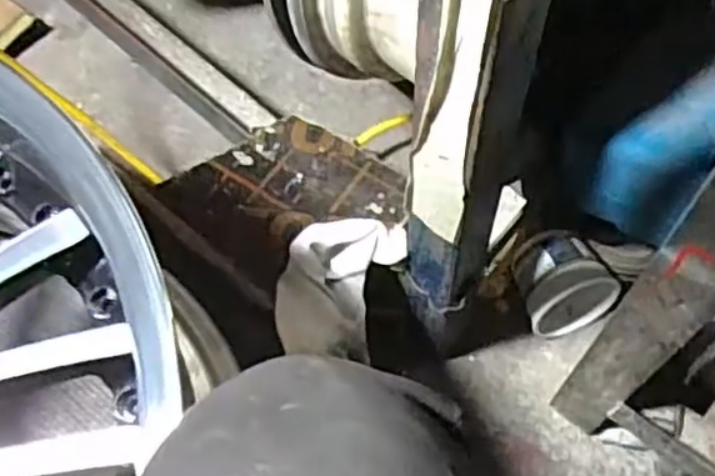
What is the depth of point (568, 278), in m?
0.747
